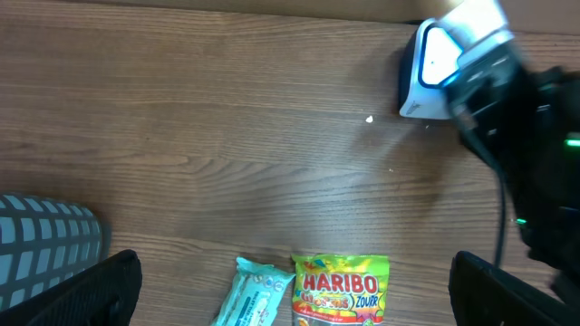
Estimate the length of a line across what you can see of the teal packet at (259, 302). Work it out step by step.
Actual size ≈ 6.6 cm
Endpoints: (231, 291), (276, 309)
Apparent size = sqrt((276 - 231)^2 + (309 - 291)^2) = 48 px
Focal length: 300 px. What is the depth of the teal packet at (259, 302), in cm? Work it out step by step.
Distance from the camera = focal length * actual size / apparent size = 300 * 6.6 / 48 = 41.2 cm
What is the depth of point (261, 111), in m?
0.470
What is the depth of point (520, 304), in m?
0.063
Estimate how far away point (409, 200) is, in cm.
44.3
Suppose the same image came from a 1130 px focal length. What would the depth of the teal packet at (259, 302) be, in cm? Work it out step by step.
Distance from the camera = focal length * actual size / apparent size = 1130 * 6.6 / 48 = 155.4 cm
